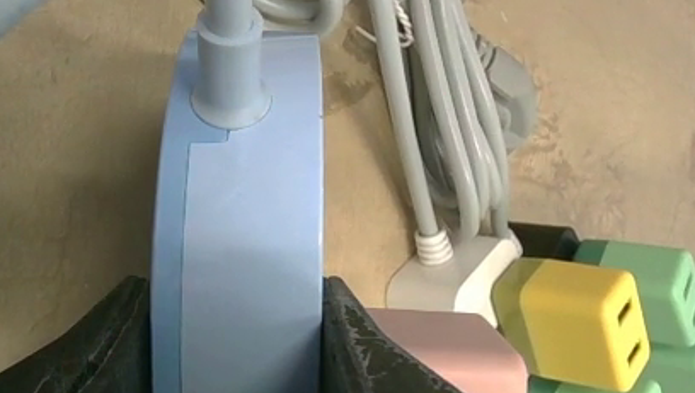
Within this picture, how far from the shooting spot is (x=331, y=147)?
0.261m

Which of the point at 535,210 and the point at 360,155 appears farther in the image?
the point at 535,210

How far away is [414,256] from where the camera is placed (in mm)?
297

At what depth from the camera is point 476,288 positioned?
0.277m

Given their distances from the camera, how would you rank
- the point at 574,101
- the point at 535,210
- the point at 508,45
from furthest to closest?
the point at 574,101 → the point at 535,210 → the point at 508,45

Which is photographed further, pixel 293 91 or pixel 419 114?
pixel 419 114

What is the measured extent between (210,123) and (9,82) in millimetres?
78

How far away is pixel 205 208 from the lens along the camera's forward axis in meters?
0.118

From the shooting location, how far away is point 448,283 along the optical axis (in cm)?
27.6

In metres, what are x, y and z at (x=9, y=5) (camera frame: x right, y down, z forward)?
(-0.030, -0.017, 0.062)

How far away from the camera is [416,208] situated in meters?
0.276

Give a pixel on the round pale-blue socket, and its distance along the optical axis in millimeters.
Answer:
(239, 198), 120 millimeters

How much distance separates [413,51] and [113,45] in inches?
4.19

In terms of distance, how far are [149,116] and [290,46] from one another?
0.080 m

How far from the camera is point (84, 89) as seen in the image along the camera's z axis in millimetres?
188

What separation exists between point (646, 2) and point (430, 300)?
0.312 metres

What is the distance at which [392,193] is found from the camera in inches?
11.33

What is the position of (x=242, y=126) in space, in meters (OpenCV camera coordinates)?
(-0.018, -0.012, 0.125)
